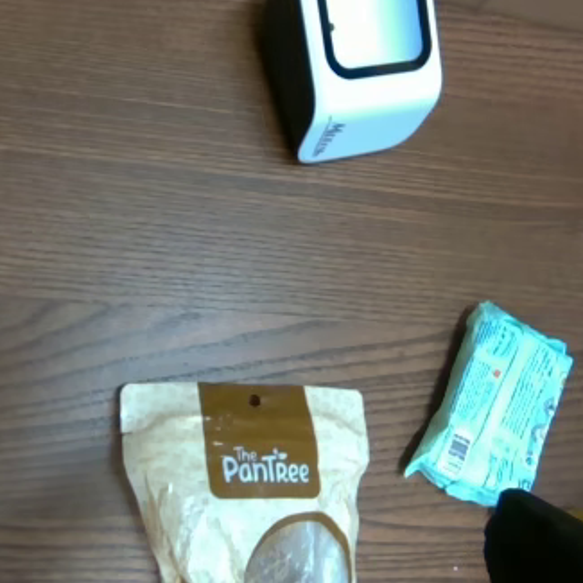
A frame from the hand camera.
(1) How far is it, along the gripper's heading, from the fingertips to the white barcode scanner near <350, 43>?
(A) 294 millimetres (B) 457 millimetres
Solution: A
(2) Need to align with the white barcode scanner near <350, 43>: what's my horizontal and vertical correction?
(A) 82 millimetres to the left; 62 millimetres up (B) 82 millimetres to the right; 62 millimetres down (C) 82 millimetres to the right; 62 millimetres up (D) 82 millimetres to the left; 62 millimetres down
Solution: C
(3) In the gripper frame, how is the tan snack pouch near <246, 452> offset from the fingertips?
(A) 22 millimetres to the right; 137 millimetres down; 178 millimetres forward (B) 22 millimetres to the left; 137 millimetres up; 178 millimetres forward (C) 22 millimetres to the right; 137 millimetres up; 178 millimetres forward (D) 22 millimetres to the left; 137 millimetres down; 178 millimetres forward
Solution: A
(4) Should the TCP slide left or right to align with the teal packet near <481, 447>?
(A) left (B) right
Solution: B
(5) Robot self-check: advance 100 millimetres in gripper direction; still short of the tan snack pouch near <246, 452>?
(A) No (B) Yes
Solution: B
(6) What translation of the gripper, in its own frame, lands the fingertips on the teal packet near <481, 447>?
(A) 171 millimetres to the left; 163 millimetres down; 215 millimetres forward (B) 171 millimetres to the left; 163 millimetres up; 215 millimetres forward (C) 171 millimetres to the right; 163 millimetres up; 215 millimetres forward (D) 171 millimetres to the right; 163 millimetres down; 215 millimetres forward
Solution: D
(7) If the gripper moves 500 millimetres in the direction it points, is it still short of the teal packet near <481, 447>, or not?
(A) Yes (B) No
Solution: B
